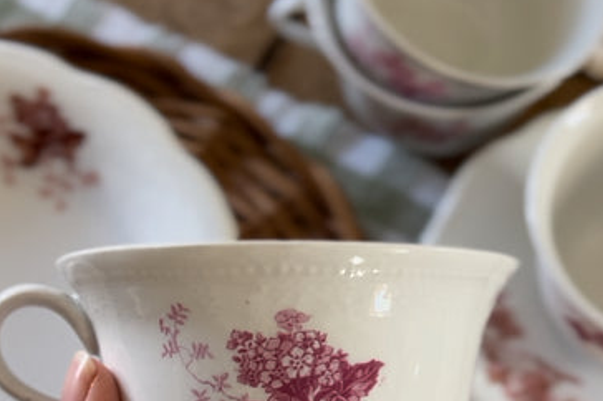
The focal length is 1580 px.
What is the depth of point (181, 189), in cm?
45.5
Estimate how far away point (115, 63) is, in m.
0.494
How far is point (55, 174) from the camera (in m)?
0.481
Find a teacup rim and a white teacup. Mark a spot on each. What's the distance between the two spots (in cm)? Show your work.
Teacup rim: pixel (295, 252), depth: about 31.7 cm
White teacup: pixel (277, 380), depth: about 32.9 cm
Offset across the image: about 2.6 cm
Depth offset = 32.9 - 31.7 = 1.2 cm
Total distance = sqrt(offset across the image^2 + depth offset^2) = sqrt(2.6^2 + 1.2^2) = 2.9 cm
